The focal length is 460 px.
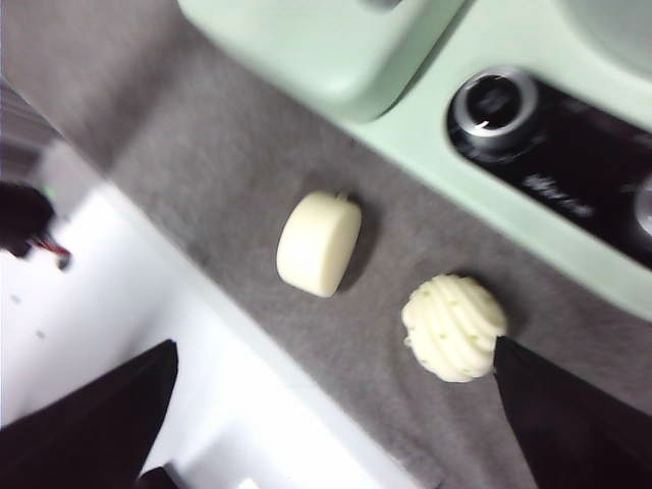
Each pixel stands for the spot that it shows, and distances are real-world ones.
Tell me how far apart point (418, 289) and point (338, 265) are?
0.050m

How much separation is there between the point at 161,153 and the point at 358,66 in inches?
8.98

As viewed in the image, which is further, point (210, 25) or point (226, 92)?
point (226, 92)

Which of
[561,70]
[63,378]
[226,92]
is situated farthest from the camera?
[63,378]

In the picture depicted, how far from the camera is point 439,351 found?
24.4 centimetres

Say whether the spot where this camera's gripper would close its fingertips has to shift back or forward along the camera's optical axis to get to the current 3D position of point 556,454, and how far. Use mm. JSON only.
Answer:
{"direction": "back", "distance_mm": 30}

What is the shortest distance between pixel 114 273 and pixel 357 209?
227 mm

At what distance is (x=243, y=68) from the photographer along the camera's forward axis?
14.36 inches

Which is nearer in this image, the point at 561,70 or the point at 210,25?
the point at 561,70

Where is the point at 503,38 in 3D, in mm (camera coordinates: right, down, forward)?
(83, -100, 225)

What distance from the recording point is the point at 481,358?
0.238 m

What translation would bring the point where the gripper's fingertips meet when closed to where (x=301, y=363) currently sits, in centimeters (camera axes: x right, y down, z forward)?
(-2.3, 5.1, 18.3)

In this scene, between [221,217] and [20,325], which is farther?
[20,325]

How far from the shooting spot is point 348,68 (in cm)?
22.3

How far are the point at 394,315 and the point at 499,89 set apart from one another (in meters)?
0.145

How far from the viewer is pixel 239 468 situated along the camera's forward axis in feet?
1.031

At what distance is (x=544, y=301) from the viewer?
253 millimetres

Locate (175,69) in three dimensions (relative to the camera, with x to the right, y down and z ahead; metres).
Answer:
(-0.136, -0.149, 0.395)

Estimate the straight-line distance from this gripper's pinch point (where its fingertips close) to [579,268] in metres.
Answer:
0.130

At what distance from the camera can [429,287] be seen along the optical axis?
0.257 metres

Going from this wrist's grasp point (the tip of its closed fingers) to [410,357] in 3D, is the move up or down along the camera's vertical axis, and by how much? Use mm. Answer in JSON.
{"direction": "down", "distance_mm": 40}

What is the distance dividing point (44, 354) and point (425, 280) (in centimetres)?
34.7

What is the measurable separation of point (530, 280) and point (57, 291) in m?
0.392

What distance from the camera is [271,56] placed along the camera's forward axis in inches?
9.68

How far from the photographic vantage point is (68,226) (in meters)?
0.420

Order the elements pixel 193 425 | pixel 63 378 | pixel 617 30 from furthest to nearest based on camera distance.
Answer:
1. pixel 63 378
2. pixel 193 425
3. pixel 617 30

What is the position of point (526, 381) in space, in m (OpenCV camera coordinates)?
(0.043, 0.031, 0.102)
